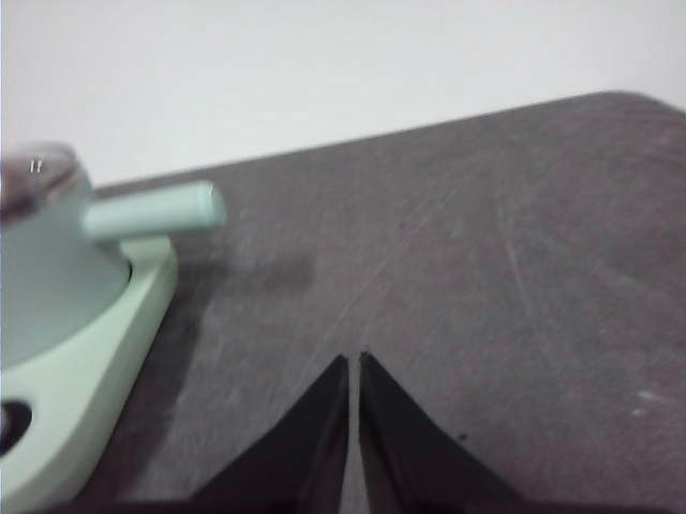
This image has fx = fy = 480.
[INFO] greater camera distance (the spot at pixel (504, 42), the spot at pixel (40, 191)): the spot at pixel (504, 42)
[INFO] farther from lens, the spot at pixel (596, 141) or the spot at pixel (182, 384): the spot at pixel (596, 141)
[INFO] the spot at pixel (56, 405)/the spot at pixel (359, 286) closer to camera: the spot at pixel (56, 405)
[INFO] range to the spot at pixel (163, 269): 36.3 centimeters
